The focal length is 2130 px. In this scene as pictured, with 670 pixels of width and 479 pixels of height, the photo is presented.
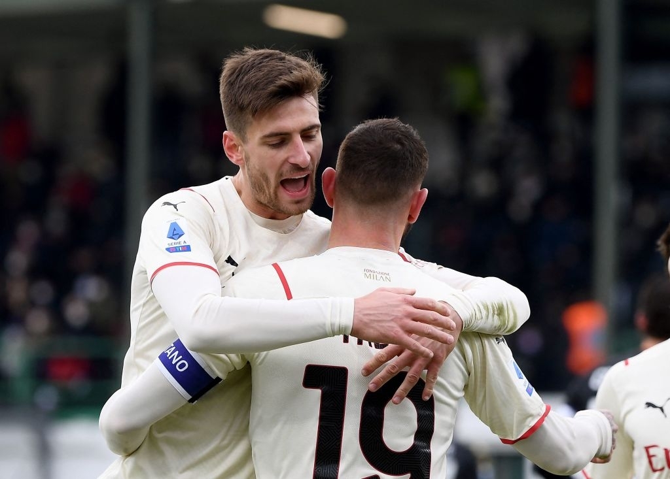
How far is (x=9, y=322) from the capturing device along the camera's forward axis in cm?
2950

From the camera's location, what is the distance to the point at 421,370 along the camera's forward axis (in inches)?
213

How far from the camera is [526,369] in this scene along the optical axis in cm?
2145

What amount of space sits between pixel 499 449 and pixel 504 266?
11.4 metres

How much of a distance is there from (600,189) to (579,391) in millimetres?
11124

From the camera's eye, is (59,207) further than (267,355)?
Yes

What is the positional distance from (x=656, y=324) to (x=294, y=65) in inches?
101

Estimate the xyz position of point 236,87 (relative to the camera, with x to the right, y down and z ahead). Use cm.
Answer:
(-28, -44, 613)

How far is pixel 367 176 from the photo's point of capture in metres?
5.64

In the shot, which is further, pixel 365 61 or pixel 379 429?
pixel 365 61

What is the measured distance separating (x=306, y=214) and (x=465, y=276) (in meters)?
0.61

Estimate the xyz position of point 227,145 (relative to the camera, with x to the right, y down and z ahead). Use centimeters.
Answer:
(-32, -28, 639)

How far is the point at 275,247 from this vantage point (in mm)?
6211

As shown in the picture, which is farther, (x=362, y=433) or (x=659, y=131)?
(x=659, y=131)

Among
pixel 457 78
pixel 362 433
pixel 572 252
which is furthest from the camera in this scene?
pixel 457 78

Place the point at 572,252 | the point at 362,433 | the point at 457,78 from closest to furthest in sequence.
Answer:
the point at 362,433
the point at 572,252
the point at 457,78

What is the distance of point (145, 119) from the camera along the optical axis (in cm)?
2423

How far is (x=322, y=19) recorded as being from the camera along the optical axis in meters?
28.3

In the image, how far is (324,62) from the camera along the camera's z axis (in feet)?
99.7

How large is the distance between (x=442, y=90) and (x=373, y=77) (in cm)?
120

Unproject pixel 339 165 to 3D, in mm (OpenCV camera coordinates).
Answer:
(13, -200, 5758)

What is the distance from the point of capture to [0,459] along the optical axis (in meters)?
16.9

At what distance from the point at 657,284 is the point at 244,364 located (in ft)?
9.89
